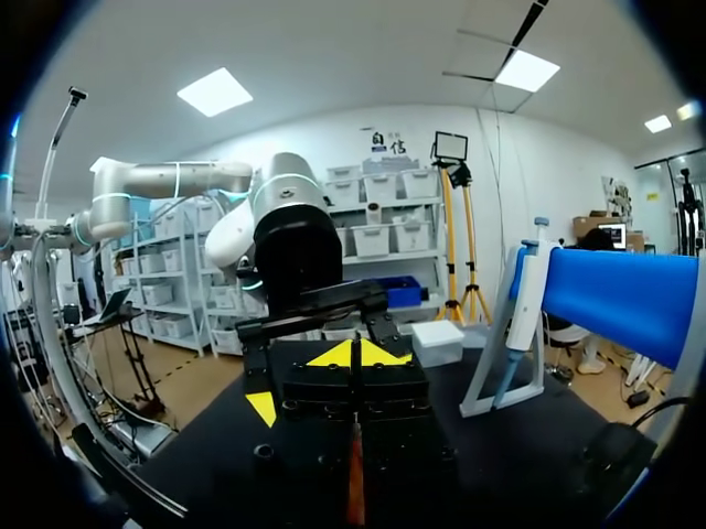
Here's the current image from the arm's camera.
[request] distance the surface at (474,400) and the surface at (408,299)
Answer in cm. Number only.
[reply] 148
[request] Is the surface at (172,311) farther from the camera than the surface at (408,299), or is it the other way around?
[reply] surface at (172,311)
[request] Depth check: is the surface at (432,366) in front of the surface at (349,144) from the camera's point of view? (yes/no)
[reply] Yes
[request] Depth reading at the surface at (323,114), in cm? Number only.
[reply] 232
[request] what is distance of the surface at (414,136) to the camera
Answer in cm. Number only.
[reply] 225
